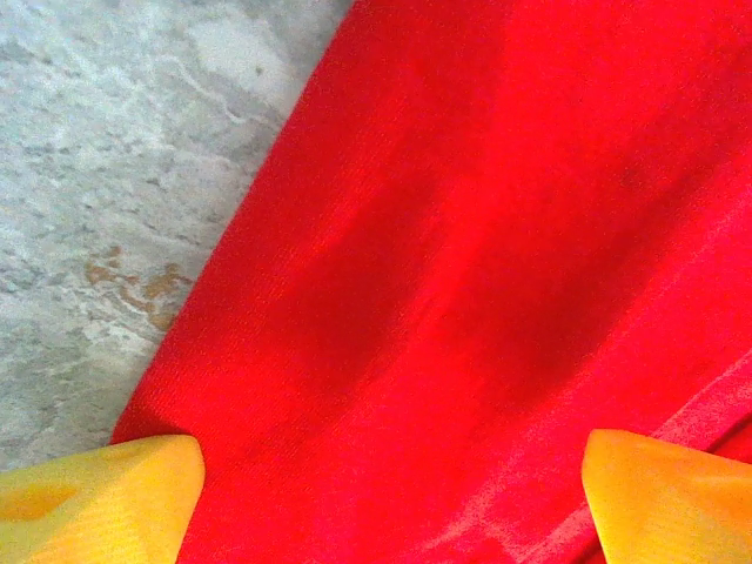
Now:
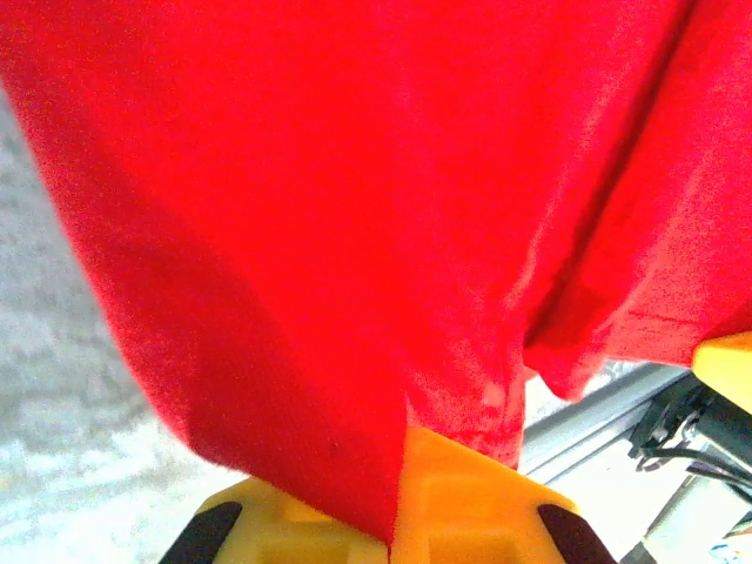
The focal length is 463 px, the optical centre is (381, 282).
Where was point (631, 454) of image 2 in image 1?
out of view
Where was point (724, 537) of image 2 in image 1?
out of view
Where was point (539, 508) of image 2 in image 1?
on the gripper
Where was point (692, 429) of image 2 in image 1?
out of view
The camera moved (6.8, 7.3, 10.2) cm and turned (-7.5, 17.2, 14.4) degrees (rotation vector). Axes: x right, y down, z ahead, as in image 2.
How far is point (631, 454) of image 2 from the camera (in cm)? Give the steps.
In image 1: out of view, so can't triangulate
Depth ≈ 36.7 cm
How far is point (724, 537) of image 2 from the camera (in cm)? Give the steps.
In image 1: out of view, so can't triangulate
Depth ≈ 75.8 cm
